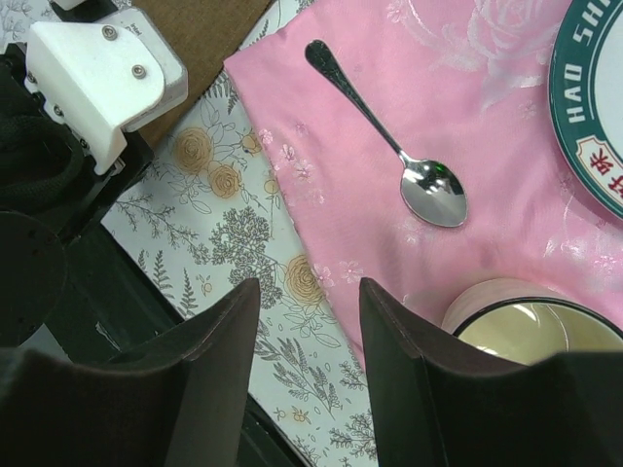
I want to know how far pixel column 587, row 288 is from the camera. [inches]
It's about 9.1 in away.
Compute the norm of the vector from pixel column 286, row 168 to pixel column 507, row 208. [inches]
Around 5.9 in, point to point.
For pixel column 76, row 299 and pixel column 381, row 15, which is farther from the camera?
Farther: pixel column 76, row 299
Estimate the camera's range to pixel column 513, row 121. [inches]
The depth is 9.4 in.
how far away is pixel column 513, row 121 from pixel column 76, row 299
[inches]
About 15.9 in, straight-line.
